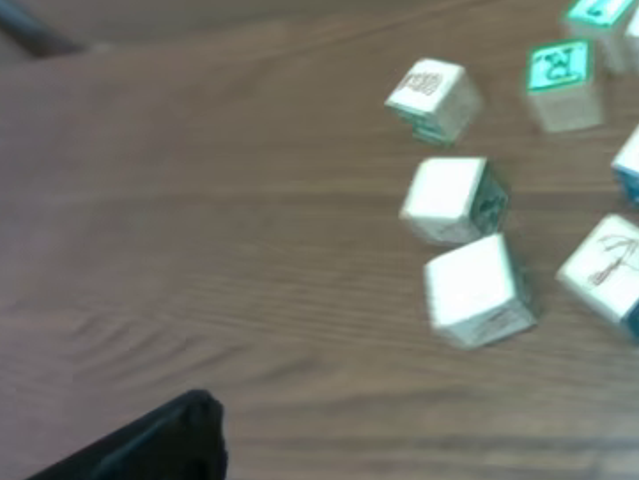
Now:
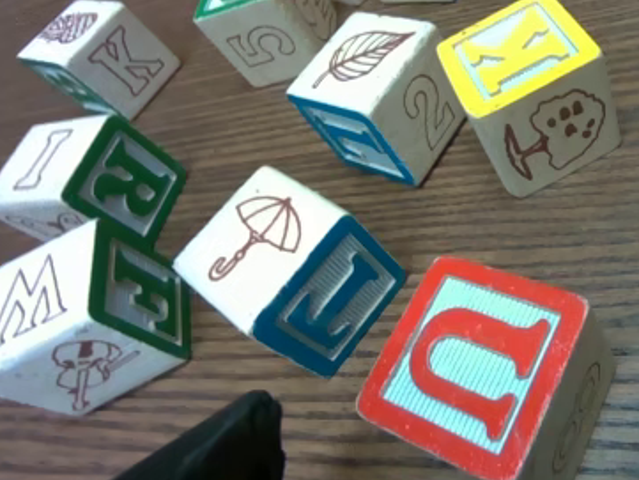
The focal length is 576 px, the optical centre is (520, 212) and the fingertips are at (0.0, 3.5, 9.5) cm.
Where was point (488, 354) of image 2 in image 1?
out of view
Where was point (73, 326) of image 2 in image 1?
[505, 300]
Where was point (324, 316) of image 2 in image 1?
out of view
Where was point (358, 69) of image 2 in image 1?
out of view
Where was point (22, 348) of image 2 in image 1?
[478, 308]
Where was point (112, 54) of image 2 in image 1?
[452, 102]
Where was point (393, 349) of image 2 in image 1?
out of view
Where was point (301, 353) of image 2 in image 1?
[636, 331]
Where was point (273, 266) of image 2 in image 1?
[633, 281]
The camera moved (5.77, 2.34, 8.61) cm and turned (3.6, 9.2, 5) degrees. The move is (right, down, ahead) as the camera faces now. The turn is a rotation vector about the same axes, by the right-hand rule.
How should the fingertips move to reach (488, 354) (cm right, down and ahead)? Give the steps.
Same point in image 1: out of view, so can't triangulate
Depth ≈ 8.9 cm
Right of the camera = (x - centre x) × depth / focal length = (488 - 520) × 8.9 / 576 = -0.5 cm
Down from the camera = (y - centre y) × depth / focal length = (354 - 212) × 8.9 / 576 = 2.2 cm
Offset = (right, down, depth) - fingertips = (-0.5, 2.2, 8.9) - (0.0, 3.5, 9.5) = (-0.5, -1.3, -0.6) cm
Would closing now pinch that exact spot? maybe
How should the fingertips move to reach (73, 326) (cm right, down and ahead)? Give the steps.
Same point in image 1: (505, 300)
Lens distortion: small
Without the rotation = (505, 300) rotated by (-3.6, -9.2, -5) degrees = (420, 344)
Disparity in x = 420 - 73 = 347 px
Pixels from centre = 420 - 520 = -100 px
Depth = (focal length × move right - pixels from centre × move ahead) / disparity = (576 × 5.77 - (-100) × 8.61) / 347 = (3323.52 - (-861)) / 347 = 4184.52 / 347 = 12.1 cm
Right of the camera = (x - centre x) × depth / focal length = (73 - 520) × 12.1 / 576 = -9.4 cm
Down from the camera = (y - centre y) × depth / focal length = (326 - 212) × 12.1 / 576 = 2.4 cm
Offset = (right, down, depth) - fingertips = (-9.4, 2.4, 12.1) - (0.0, 3.5, 9.5) = (-9.4, -1.1, 2.6) cm
Would closing now pinch that exact spot? no
